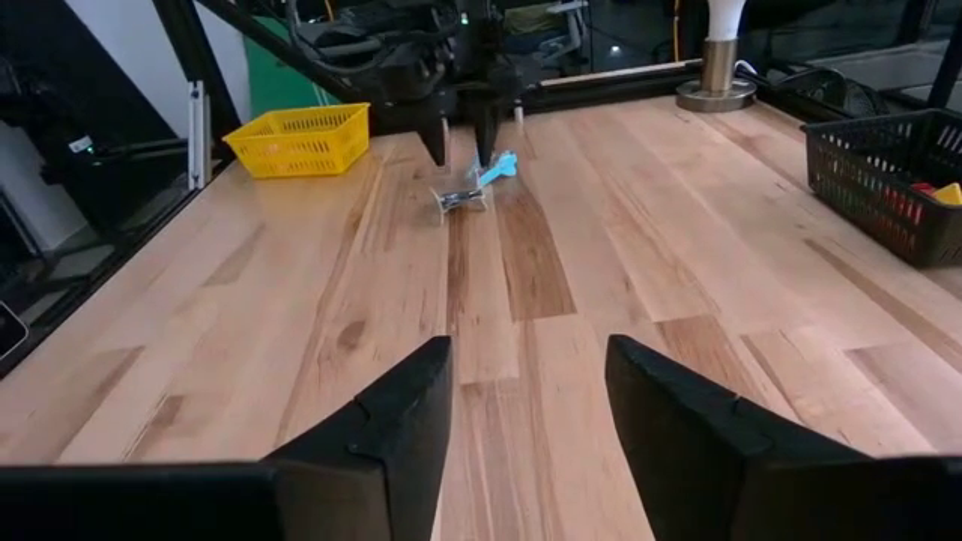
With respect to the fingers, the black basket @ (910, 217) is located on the right.
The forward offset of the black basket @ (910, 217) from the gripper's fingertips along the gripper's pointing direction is 205 mm.
